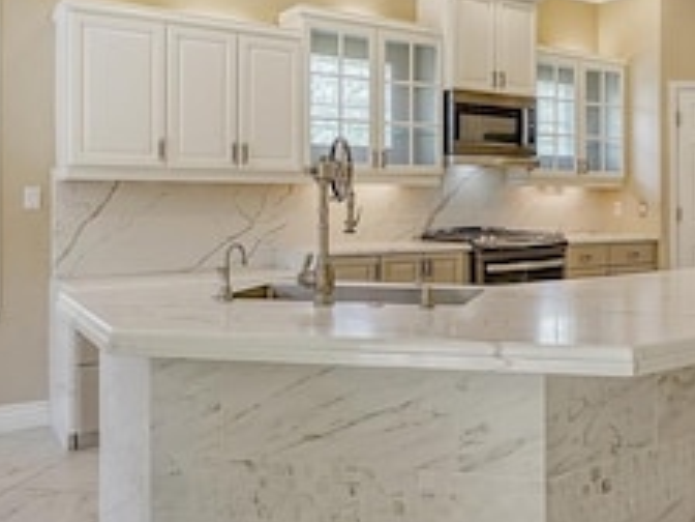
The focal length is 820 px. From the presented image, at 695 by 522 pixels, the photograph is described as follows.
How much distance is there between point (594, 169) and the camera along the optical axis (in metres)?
6.13

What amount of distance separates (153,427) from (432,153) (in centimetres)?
352

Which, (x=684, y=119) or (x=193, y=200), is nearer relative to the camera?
(x=193, y=200)

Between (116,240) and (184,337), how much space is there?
292cm

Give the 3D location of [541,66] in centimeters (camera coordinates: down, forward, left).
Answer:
(-145, 583, -146)

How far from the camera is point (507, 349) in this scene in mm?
1677

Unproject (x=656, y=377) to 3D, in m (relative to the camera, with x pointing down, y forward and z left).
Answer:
(0.30, 2.04, -0.80)

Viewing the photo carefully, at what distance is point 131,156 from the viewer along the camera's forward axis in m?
4.37

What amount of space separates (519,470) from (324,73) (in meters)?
3.47

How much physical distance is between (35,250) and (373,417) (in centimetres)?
306

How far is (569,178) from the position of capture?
19.6 feet

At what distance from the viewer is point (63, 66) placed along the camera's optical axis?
428 cm

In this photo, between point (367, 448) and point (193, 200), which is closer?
point (367, 448)

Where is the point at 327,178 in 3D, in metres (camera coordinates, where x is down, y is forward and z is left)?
(-0.25, 2.40, 0.04)

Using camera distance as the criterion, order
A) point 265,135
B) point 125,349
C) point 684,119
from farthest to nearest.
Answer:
1. point 684,119
2. point 265,135
3. point 125,349

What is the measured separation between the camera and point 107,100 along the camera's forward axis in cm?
430

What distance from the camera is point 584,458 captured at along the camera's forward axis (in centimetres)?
191

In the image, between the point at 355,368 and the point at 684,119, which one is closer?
the point at 355,368

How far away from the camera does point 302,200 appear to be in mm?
5142

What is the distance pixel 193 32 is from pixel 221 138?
1.88ft

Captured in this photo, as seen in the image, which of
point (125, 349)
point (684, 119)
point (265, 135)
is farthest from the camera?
point (684, 119)

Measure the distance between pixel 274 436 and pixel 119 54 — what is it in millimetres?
2845

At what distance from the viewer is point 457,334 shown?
5.99 ft
